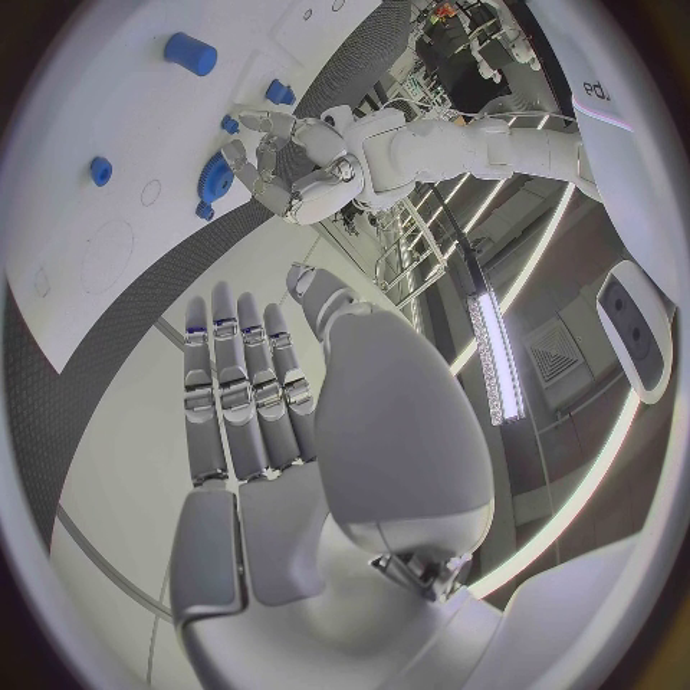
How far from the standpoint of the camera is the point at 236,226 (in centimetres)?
36.7

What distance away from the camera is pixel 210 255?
330 mm

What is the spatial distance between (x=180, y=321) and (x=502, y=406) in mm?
1288

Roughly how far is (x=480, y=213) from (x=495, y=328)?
2.616 m

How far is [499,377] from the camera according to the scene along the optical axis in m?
0.482

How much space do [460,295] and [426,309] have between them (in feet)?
1.625

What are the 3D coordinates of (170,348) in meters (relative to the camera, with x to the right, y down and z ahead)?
(-0.747, 0.014, 0.674)

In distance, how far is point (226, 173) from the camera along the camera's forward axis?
0.180 m

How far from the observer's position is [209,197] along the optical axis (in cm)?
18.3

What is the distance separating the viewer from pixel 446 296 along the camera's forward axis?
221.0 cm

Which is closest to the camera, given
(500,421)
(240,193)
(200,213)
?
(200,213)

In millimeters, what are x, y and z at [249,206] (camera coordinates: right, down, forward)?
(-195, -245, 360)

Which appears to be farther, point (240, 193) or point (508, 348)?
point (508, 348)

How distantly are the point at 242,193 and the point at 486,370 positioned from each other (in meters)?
0.748

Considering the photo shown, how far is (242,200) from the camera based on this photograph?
306 mm

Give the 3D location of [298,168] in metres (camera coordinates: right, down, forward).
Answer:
(-0.113, -0.404, 0.461)

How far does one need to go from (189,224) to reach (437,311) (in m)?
2.539

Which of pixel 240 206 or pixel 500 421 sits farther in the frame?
pixel 500 421

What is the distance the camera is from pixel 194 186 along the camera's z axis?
16.2 centimetres

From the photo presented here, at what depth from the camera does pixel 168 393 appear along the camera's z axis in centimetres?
64.6

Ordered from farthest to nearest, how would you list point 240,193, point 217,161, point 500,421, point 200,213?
1. point 500,421
2. point 240,193
3. point 200,213
4. point 217,161

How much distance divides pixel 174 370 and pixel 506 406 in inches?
49.79
